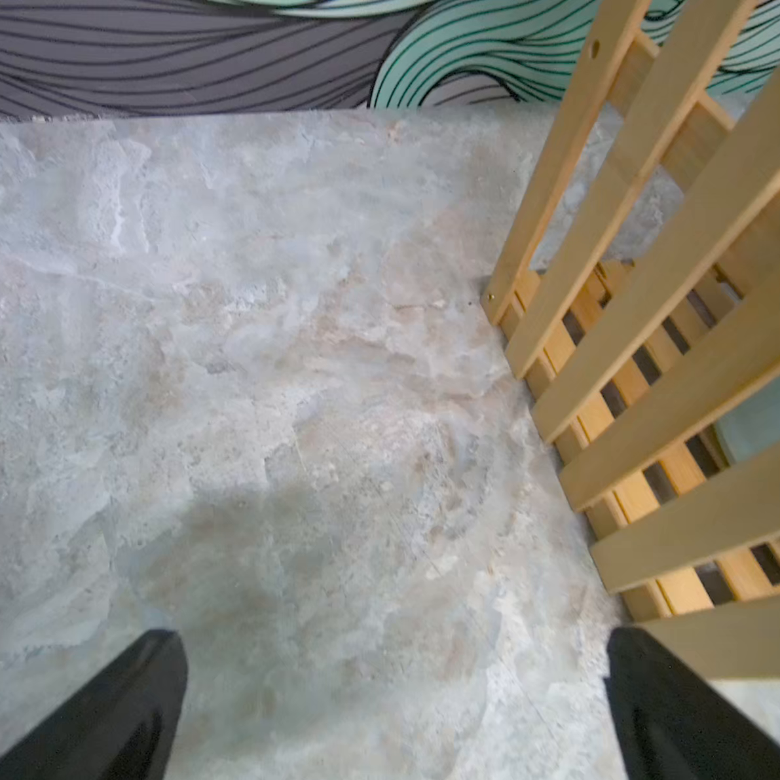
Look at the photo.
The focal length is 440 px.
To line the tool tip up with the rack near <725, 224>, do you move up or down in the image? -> up
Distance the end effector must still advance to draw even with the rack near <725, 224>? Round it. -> 3 inches
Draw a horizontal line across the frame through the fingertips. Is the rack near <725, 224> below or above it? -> above
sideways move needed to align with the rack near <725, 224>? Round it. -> 4 inches to the right
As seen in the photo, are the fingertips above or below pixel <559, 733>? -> above
